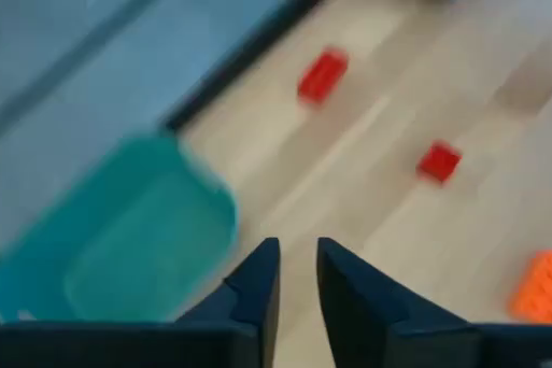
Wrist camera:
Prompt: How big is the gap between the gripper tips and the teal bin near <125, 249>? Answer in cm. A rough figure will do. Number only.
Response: 31

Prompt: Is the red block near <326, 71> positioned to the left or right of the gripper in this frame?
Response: right

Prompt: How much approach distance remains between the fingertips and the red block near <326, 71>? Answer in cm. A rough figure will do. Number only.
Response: 34

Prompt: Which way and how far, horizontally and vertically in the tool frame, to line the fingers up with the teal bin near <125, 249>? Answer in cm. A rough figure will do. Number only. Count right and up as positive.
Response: -16, -12

